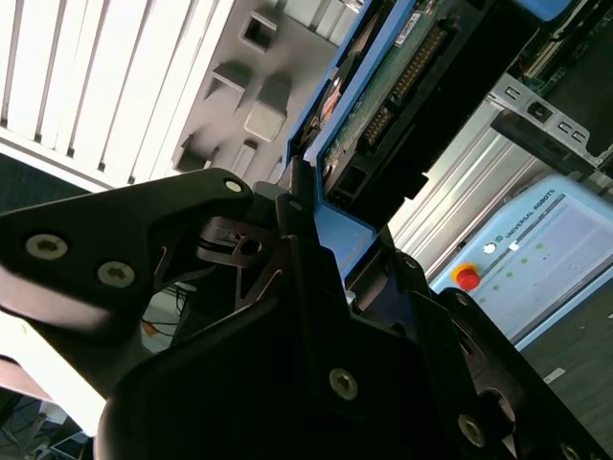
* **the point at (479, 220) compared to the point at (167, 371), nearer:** point at (167, 371)
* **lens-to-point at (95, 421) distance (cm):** 6.6
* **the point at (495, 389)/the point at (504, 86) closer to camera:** point at (495, 389)
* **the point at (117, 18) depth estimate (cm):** 39.9
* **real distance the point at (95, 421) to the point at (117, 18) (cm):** 45.0
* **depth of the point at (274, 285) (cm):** 9.7
